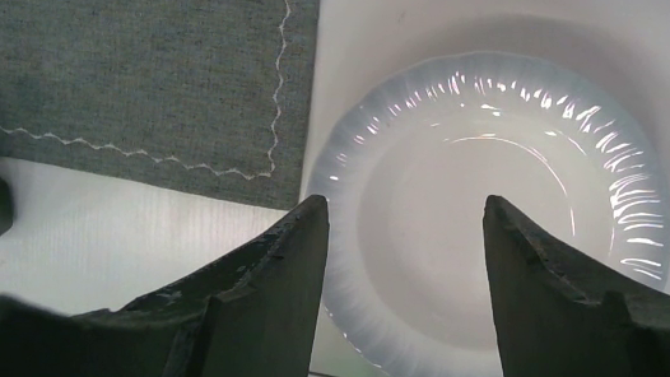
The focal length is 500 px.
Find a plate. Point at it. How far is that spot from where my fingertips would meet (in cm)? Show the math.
Where the fingertips would meet: at (404, 205), depth ≈ 14.9 cm
Plate: at (461, 129), depth ≈ 29.5 cm
Forward = object depth − fingertip depth = 29.5 − 14.9 = 14.6 cm
Right of the fingertips ≈ 3.2 cm
Down from the fingertips ≈ -2.8 cm
Total distance = √(forward² + right² + down²) = √(14.6² + 3.2² + (-2.8)²) = 15.2 cm
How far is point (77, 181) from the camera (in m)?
0.350
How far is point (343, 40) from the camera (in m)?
0.312
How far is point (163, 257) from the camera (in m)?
0.352
